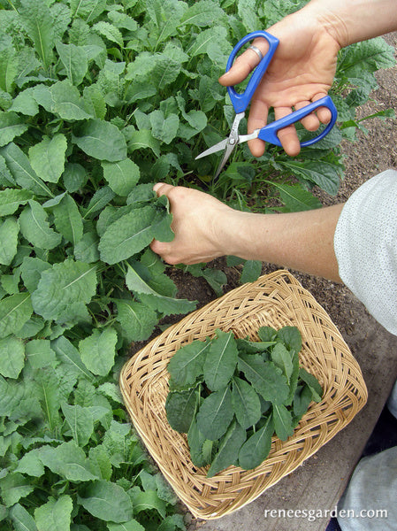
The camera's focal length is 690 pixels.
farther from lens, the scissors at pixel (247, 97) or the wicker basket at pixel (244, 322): wicker basket
